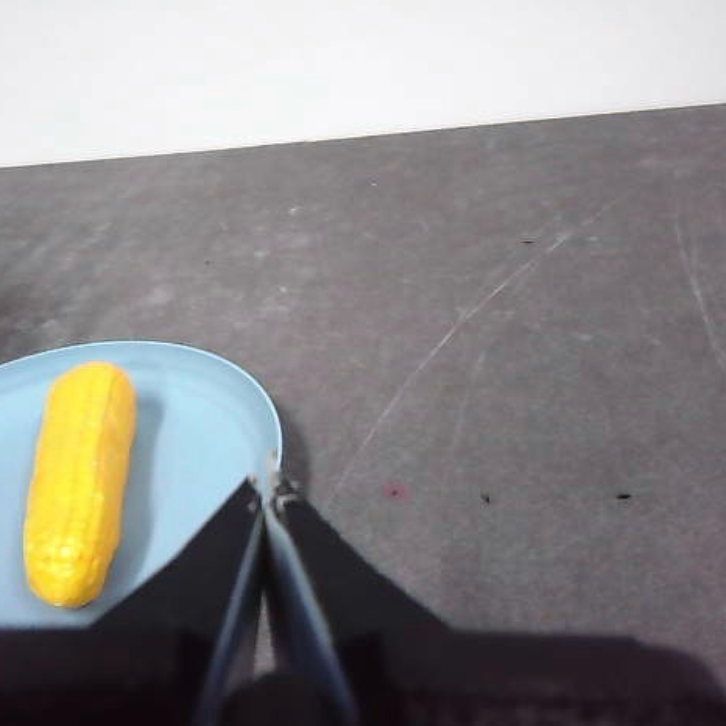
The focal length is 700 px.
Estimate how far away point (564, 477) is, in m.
0.292
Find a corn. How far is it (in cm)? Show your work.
Pixel: (89, 415)
Edges: (32, 477), (123, 490)
Size in the image = sqrt((123 - 32)^2 + (490 - 477)^2) = 92 px
Physical size ≈ 3.6 cm
Depth = focal length * physical size / size in the image = 700 * 3.6 / 92 = 27.4 cm
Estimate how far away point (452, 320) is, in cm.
40.7
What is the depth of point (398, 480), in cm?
30.3
